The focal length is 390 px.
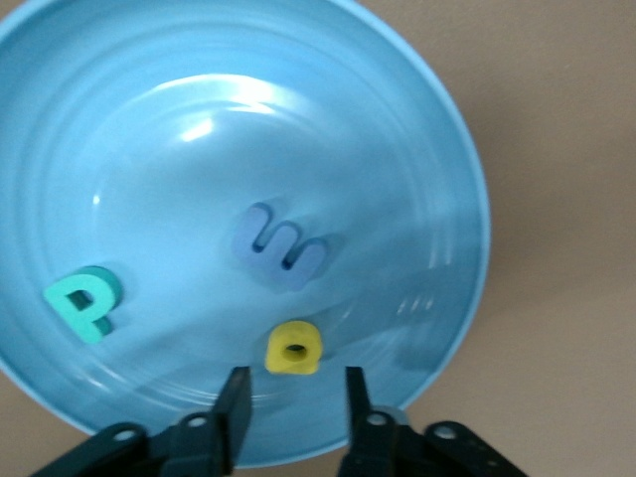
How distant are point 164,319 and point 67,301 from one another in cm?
3.8

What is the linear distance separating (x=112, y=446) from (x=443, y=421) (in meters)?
0.092

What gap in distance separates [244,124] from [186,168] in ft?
0.092

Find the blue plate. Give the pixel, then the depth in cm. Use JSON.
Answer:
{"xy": [427, 149], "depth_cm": 14.0}

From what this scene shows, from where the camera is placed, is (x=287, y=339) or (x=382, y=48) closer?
(x=382, y=48)

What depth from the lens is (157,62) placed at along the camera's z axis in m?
0.131

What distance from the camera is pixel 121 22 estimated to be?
121mm

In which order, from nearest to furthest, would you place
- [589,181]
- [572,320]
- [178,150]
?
1. [178,150]
2. [589,181]
3. [572,320]

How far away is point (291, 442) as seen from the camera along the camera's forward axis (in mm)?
177

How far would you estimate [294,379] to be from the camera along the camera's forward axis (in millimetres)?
178

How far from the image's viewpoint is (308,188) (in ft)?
0.499

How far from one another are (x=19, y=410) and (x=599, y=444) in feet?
1.015

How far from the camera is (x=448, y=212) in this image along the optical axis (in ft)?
0.482

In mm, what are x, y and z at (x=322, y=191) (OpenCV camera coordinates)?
(1, -20, 153)

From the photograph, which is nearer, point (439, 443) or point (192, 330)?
point (439, 443)

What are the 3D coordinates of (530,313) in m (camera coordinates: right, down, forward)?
(0.102, 0.034, 0.186)

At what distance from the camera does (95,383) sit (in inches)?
6.48

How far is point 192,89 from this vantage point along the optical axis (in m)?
0.137
